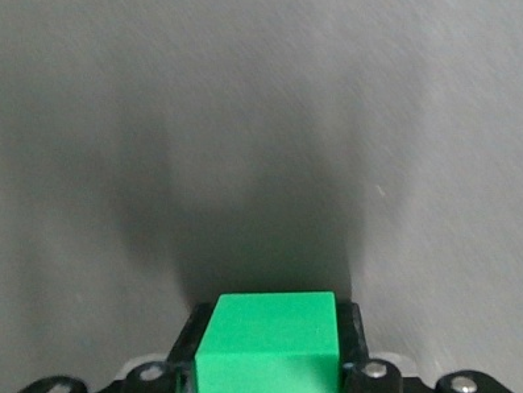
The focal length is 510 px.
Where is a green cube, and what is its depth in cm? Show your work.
Position in the image: (269, 363)
Edge pixels: (198, 382), (339, 382)
Apparent span = 339 - 198 = 141 px
True span ≈ 3.3 cm
Depth = focal length · true span / apparent span = 510 · 3.3 / 141 = 11.9 cm
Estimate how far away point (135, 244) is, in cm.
15.4
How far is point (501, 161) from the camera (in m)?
0.147
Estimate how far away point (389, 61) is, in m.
0.143
